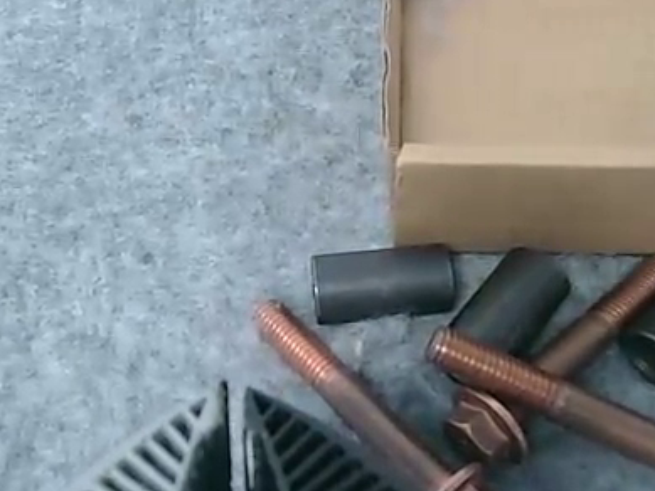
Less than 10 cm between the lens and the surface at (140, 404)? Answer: no
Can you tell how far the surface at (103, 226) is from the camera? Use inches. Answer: Roughly 8.1 in from the viewpoint.
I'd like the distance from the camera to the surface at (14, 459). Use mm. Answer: Close to 175 mm.
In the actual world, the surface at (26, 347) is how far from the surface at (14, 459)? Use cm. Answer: About 2.9 cm.
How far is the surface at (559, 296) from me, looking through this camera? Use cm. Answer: Roughly 17.5 cm from the viewpoint.
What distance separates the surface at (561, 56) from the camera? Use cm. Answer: Maybe 22.2 cm.
